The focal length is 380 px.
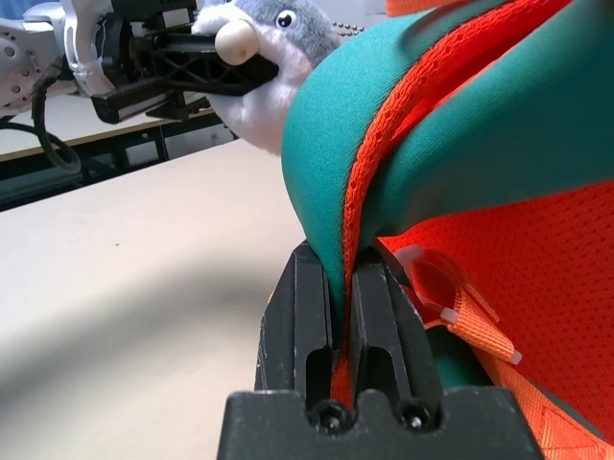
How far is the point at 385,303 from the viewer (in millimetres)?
88

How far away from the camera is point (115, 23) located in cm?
20.4

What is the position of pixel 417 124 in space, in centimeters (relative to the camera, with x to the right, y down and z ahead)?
(2.7, -2.4, 8.5)

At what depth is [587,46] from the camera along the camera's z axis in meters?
0.07

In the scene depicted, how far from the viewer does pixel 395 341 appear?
0.08 metres

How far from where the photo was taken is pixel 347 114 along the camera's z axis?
0.09 meters

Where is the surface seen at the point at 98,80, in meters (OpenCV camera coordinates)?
(-0.114, -0.085, 0.214)

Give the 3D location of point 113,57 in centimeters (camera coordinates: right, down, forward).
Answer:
(-10.1, -9.5, 20.6)

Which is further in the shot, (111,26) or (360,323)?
(111,26)

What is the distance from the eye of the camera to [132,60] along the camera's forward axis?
0.21 metres

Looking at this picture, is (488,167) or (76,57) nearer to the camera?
(488,167)

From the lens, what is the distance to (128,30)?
0.21 m

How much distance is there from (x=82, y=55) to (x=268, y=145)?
0.12 meters

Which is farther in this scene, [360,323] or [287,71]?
[287,71]

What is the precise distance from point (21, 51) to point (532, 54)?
0.26 metres

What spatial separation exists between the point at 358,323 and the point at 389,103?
1.92 inches

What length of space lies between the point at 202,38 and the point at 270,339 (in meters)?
0.17

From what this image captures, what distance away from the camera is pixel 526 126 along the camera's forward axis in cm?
8.0

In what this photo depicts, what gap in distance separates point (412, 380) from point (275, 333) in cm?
2.9

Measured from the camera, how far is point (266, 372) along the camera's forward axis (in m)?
0.07
